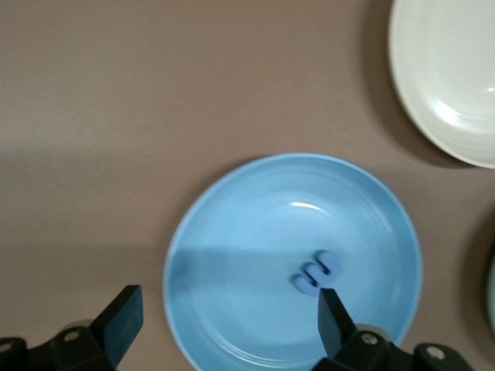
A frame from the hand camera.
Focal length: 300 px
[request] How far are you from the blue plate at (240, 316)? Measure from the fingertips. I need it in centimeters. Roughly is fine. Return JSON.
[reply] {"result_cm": 9}
